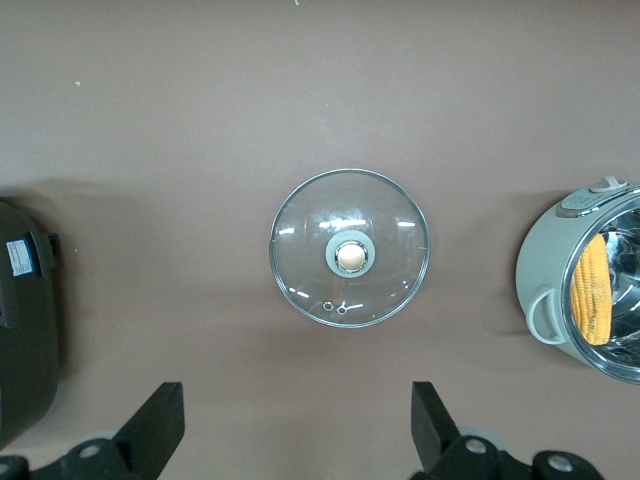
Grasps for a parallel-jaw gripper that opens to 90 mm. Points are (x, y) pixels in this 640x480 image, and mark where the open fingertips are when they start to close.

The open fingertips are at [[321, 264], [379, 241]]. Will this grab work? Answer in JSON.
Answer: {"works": true}

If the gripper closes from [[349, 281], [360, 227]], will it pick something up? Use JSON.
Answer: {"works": true}

